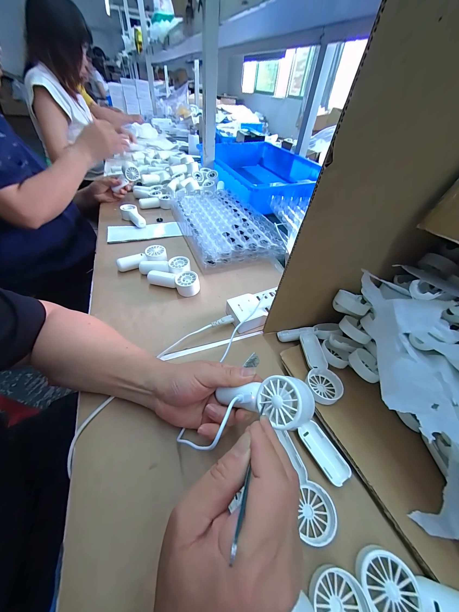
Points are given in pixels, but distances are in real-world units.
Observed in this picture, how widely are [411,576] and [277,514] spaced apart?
0.200 m

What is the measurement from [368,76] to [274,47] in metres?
1.329

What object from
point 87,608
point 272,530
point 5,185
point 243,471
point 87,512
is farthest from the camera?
point 5,185

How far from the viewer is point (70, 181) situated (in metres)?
0.582

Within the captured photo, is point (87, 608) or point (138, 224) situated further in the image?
point (138, 224)

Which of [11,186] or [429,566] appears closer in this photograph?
[429,566]

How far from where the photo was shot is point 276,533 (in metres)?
0.111

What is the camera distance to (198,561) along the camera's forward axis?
0.113 meters

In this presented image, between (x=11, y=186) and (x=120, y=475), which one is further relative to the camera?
(x=11, y=186)

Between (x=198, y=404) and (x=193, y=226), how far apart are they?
464 mm

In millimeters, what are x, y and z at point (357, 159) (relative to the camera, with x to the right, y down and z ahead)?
(123, -140, 204)

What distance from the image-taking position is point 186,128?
5.256 ft

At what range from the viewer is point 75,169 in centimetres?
57.7

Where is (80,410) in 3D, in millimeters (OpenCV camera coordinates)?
(-200, 141, 289)

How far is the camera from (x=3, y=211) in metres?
0.484

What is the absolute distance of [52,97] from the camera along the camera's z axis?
0.837m

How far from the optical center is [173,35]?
1031mm

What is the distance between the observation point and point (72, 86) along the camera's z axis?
0.940 m

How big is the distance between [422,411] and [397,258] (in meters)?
0.201

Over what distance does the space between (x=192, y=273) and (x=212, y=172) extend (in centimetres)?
58.4

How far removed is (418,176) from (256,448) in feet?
1.020

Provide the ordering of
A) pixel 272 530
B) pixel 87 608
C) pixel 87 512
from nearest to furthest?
pixel 272 530 → pixel 87 608 → pixel 87 512

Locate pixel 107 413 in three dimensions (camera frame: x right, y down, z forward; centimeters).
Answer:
(-16.2, 14.2, 28.5)
